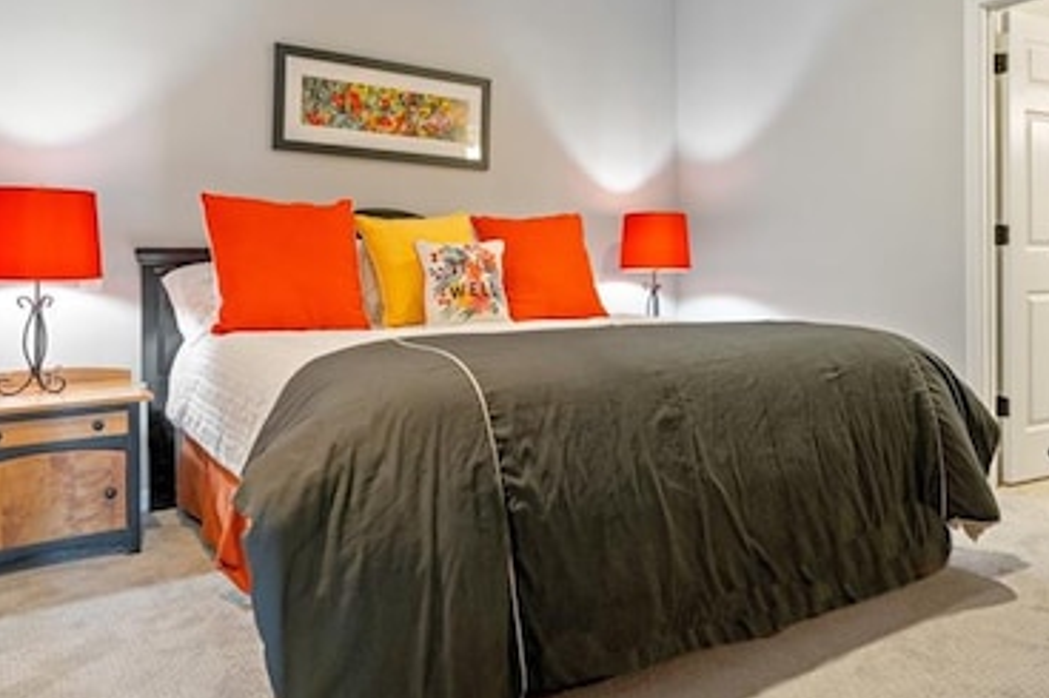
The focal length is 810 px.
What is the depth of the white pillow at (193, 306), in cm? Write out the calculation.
Endpoints: (183, 266), (207, 335)
Real size ≈ 26.9 cm
Apparent size = √((207 − 183)² + (335 − 266)²) = 73 px
Depth = focal length × real size / apparent size = 810 × 26.9 / 73 = 298.5 cm
